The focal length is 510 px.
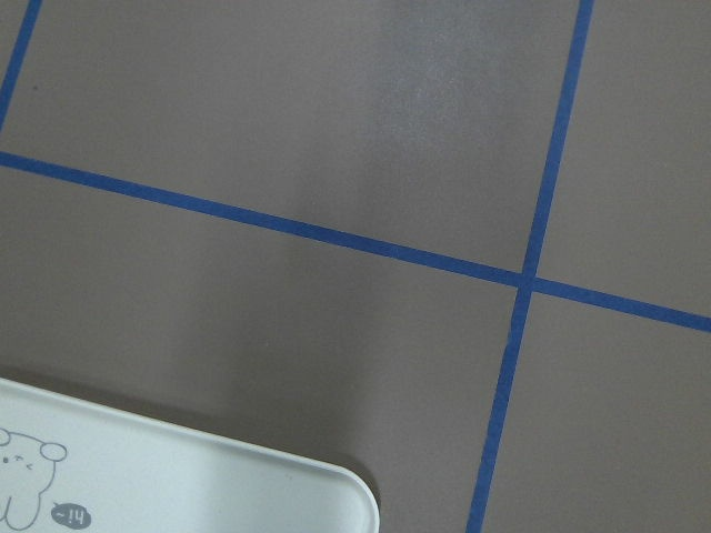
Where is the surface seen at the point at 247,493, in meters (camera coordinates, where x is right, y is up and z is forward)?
(-0.073, -0.154, 0.345)

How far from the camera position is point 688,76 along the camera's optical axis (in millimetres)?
360

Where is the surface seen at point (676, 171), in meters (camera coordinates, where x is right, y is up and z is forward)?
(0.222, 0.065, 0.355)

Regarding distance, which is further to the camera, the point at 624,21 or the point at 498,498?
the point at 624,21

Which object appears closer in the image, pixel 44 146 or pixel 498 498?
pixel 498 498

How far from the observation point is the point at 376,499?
1.130 ft

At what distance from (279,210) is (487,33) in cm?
19.6

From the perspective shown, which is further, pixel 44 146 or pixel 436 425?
pixel 44 146

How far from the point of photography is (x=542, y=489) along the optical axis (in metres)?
0.341

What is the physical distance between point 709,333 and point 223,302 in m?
0.333

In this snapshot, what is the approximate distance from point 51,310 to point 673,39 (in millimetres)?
483

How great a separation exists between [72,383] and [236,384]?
0.115 m

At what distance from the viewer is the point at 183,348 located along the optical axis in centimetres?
35.7

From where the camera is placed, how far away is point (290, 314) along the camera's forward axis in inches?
14.04

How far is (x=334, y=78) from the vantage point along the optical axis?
370 mm

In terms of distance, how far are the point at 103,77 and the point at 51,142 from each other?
61 mm

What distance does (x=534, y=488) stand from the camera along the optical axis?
1.121 feet

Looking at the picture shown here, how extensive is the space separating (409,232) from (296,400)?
14.0cm

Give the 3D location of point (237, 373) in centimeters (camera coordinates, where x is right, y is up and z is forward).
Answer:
(-8.2, -7.6, 35.5)

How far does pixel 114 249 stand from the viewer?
0.365 m

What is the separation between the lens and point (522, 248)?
1.163 ft
